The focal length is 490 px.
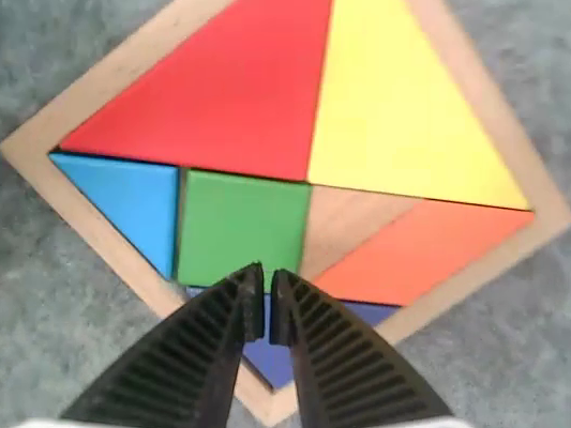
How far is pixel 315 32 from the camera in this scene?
0.126m

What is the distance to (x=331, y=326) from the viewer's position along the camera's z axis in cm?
10.2

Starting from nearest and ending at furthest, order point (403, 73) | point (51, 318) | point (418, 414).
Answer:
point (418, 414) → point (403, 73) → point (51, 318)

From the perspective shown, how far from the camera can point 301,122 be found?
133 mm

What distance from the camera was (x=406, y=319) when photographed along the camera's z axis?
15.6 cm

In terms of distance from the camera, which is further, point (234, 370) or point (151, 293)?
point (151, 293)

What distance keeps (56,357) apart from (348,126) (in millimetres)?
120

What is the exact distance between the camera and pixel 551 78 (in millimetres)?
144

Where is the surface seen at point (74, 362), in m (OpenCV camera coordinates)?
(-0.070, 0.049, 0.164)

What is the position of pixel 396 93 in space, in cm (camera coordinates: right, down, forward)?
(3.1, -3.3, 13.3)

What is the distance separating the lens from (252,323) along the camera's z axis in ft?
0.369

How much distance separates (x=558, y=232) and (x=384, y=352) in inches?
3.46

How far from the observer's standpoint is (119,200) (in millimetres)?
138

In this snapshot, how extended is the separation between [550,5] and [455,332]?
107mm

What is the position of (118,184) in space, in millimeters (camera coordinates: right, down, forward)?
(-47, -8, 137)

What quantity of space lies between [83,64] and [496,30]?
11.9 centimetres

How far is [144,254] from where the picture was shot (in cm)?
14.4

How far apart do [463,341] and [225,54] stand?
0.124m

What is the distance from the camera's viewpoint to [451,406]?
179 millimetres

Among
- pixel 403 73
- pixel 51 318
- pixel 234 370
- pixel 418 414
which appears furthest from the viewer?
pixel 51 318

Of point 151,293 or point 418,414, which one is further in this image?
point 151,293
